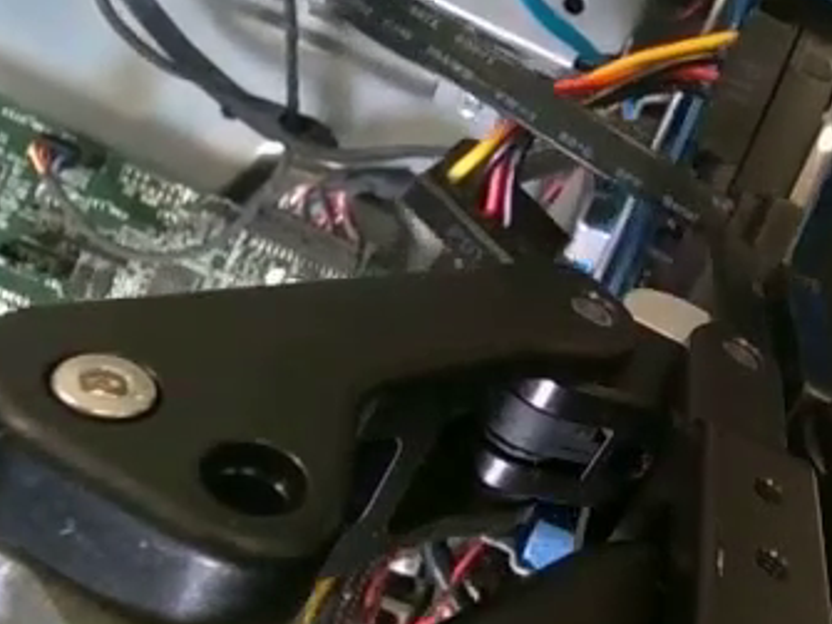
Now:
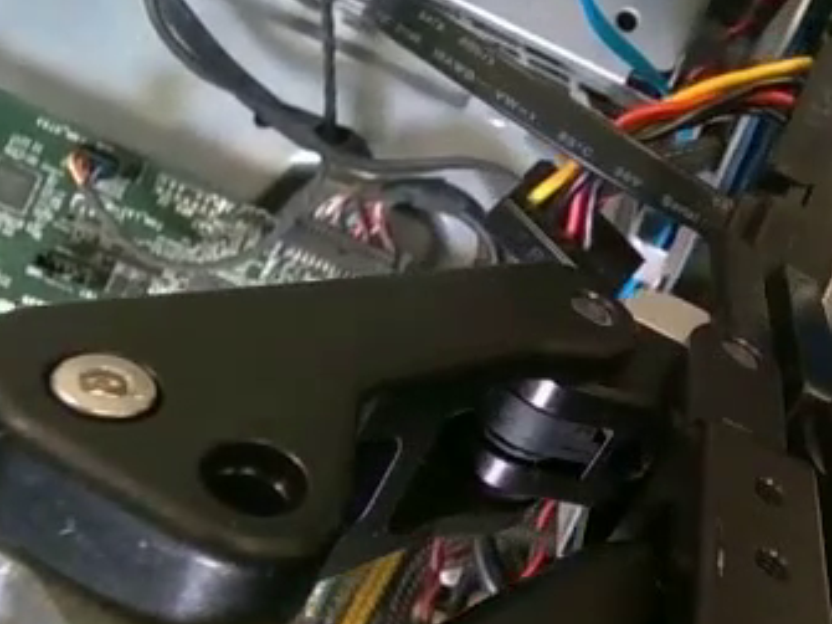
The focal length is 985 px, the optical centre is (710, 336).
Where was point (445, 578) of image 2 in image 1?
[400, 568]
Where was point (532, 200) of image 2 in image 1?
[451, 177]
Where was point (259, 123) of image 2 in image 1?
[226, 114]
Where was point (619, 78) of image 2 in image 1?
[566, 62]
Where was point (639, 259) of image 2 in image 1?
[566, 238]
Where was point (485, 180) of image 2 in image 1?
hidden
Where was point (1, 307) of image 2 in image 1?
out of view
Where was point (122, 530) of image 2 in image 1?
on the gripper
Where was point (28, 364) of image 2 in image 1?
on the gripper
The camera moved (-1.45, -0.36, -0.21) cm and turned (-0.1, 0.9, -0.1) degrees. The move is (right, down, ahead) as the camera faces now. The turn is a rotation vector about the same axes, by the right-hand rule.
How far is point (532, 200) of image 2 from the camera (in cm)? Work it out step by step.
Same point in image 1: (451, 177)
Lens distortion: small
With the camera's turn undone = (451, 177) rotated by (0.1, -0.9, 0.1) degrees = (435, 174)
Shift in x = 435 - 532 = -97 px
Pixels from centre = 435 - 710 = -275 px
Depth = (focal length × move right - pixels from centre × move ahead) / shift = (985 × (-1.45) - (-275) × (-0.21)) / (-97) = (-1428.25 - 57.75) / (-97) = -1486 / (-97) = 15.3 cm
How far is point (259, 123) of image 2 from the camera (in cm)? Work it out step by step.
Same point in image 1: (226, 114)
Lens distortion: small
With the camera's turn undone = (226, 114) rotated by (0.1, -0.9, 0.1) degrees = (207, 110)
Shift in x = 207 - 259 = -52 px
Pixels from centre = 207 - 710 = -503 px
Depth = (focal length × move right - pixels from centre × move ahead) / shift = (985 × (-1.45) - (-503) × (-0.21)) / (-52) = (-1428.25 - 105.63) / (-52) = -1533.88 / (-52) = 29.5 cm
